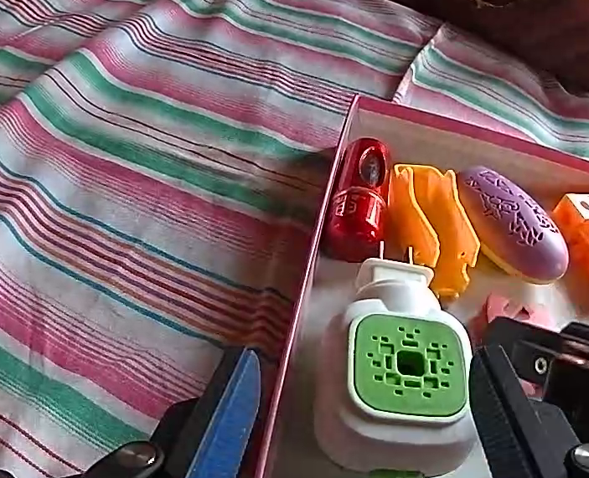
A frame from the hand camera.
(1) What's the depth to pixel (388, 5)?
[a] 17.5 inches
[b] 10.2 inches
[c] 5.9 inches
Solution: [a]
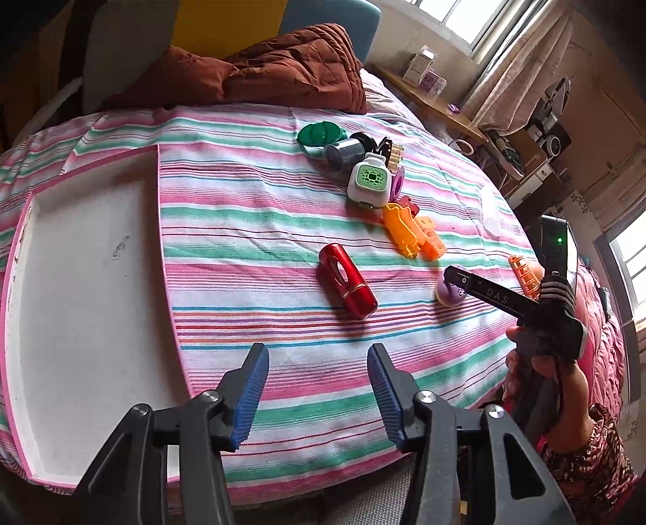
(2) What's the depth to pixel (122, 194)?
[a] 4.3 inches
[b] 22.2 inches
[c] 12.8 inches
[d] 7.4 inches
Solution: [d]
